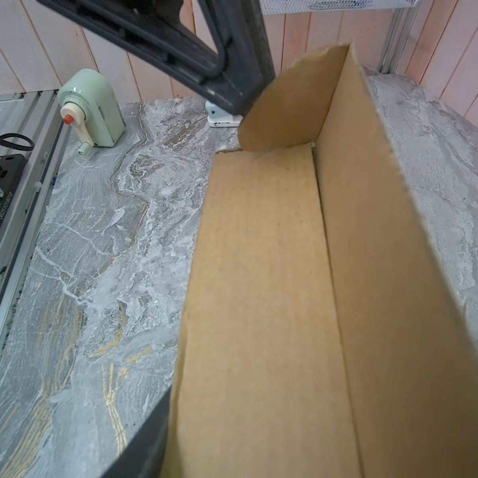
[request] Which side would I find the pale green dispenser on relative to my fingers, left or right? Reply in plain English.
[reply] The pale green dispenser lies to the gripper's left.
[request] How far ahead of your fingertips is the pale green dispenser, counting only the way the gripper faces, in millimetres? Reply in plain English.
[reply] The approach-axis offset between the TCP and the pale green dispenser is 352 millimetres.
